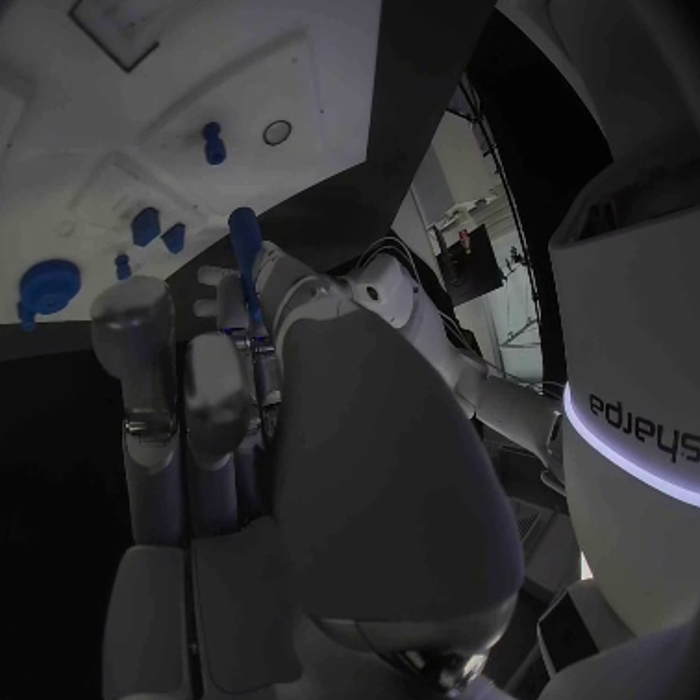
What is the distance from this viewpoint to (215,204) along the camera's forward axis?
199 millimetres

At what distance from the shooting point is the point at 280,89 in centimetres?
12.3

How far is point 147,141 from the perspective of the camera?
0.100 m

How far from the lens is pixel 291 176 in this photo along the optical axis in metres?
0.224

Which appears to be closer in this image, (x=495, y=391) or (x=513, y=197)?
(x=495, y=391)

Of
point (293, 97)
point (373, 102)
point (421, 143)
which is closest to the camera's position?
point (293, 97)

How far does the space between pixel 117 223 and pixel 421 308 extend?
39.7 centimetres

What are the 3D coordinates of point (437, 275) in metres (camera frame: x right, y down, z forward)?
(0.588, -0.397, 1.595)

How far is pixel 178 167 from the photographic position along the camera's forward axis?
0.436 feet

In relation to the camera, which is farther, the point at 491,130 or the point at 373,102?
the point at 491,130

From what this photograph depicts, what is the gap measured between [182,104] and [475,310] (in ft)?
11.533

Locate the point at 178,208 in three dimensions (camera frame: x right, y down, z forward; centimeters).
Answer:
(-14.4, -10.0, 16.9)

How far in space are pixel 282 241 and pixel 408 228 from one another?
4.388 ft

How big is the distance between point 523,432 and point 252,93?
0.551 m

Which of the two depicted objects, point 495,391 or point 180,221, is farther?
point 495,391

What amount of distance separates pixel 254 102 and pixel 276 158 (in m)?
0.064

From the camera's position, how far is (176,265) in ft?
0.833

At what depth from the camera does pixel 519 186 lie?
954 millimetres

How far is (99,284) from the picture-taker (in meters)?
0.175

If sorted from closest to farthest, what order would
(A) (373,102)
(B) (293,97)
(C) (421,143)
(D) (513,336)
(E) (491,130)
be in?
(B) (293,97) → (A) (373,102) → (C) (421,143) → (E) (491,130) → (D) (513,336)

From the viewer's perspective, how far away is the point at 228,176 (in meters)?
0.175

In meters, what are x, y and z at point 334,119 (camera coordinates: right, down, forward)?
(-0.009, -0.153, 0.175)

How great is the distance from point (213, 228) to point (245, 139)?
11.2 centimetres
